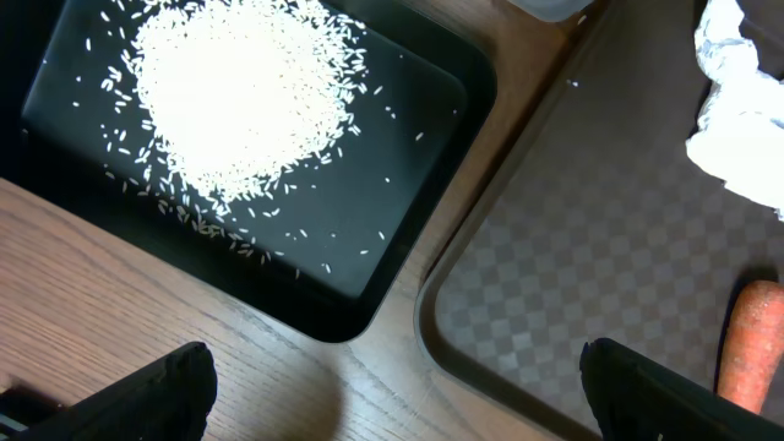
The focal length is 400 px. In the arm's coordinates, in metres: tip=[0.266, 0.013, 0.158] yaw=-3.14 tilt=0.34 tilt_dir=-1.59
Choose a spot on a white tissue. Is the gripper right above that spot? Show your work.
White tissue: pixel (736, 146)
Where the gripper would land: (391, 243)
Error right in the image ≈ 0.212 m
Error up in the image ≈ 0.066 m
Image right, in the arm's axes = (cos(yaw), sin(yaw)) = (cos(-3.14), sin(-3.14)) = (-1.000, -0.002)
Image up, in the arm's axes = (-sin(yaw), cos(yaw)) = (0.002, -1.000)
Move = error right * image right + error up * image up = 0.212 * (-1.000, -0.002) + 0.066 * (0.002, -1.000) = (-0.212, -0.066) m
New position = tip + move = (0.266, 0.013) + (-0.212, -0.066) = (0.054, -0.053) m
Distance to move = sqrt((-0.212)^2 + (-0.066)^2) = 0.222 m
Lined up (within 0.02 m)? 0.222 >= 0.02, so no
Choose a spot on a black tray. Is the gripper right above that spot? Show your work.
Black tray: pixel (431, 69)
Where the gripper would land: (391, 243)
Error right in the image ≈ 0.024 m
Error up in the image ≈ 0.111 m
Image right, in the arm's axes = (cos(yaw), sin(yaw)) = (cos(-3.14), sin(-3.14)) = (-1.000, -0.002)
Image up, in the arm's axes = (-sin(yaw), cos(yaw)) = (0.002, -1.000)
Move = error right * image right + error up * image up = 0.024 * (-1.000, -0.002) + 0.111 * (0.002, -1.000) = (-0.024, -0.111) m
New position = tip + move = (0.266, 0.013) + (-0.024, -0.111) = (0.242, -0.098) m
Distance to move = sqrt((-0.024)^2 + (-0.111)^2) = 0.114 m
Lined up (within 0.02 m)? 0.114 >= 0.02, so no
